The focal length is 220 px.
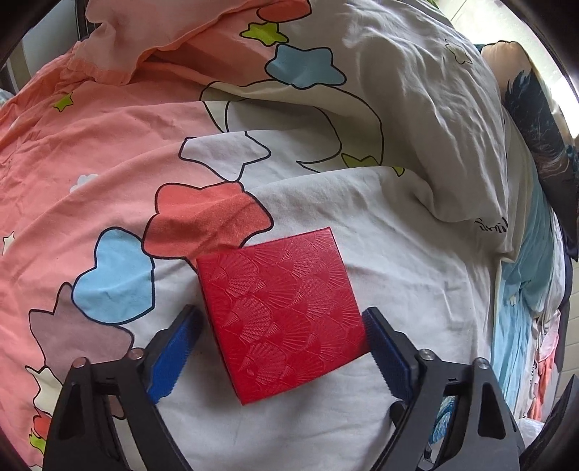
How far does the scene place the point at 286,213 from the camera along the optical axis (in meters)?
0.092

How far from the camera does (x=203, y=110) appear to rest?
100 mm

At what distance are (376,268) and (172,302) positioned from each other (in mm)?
89

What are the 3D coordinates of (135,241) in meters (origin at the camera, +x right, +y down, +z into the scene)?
(-0.058, -0.002, 0.075)

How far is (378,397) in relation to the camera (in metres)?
0.081

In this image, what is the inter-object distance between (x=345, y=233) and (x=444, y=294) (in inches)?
3.28

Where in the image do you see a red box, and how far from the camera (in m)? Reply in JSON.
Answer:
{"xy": [280, 315], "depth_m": 0.057}

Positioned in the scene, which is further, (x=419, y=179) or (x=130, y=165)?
(x=419, y=179)

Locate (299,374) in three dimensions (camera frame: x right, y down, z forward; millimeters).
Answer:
(5, 34, 53)

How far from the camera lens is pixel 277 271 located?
61mm

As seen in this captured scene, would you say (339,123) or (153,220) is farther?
(339,123)

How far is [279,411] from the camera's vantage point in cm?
7.1

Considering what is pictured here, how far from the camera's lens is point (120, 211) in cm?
7.5

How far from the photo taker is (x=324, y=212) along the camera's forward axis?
0.314 ft

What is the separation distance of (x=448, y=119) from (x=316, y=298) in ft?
0.534

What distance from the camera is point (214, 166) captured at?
9.4cm

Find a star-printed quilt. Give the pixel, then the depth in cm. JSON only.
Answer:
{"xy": [109, 152], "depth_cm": 7.9}

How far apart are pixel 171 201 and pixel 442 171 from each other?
0.555 ft

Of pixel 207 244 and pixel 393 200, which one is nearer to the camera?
pixel 207 244
